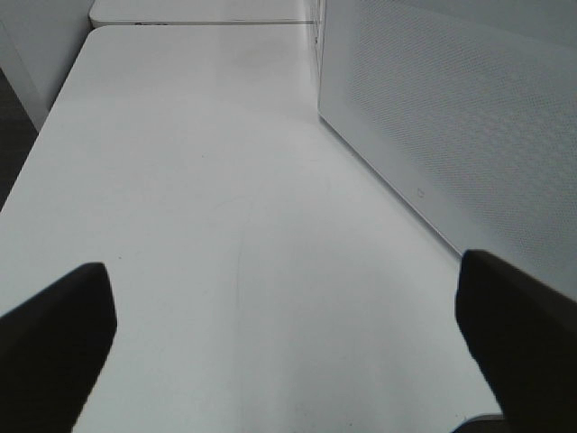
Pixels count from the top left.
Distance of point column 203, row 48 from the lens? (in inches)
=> 25.9 inches
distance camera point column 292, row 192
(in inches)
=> 18.8 inches
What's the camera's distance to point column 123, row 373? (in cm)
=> 35.6 centimetres
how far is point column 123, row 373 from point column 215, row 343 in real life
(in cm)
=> 7.4 centimetres
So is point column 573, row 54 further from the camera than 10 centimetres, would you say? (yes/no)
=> Yes
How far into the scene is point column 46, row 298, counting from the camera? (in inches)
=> 3.7 inches
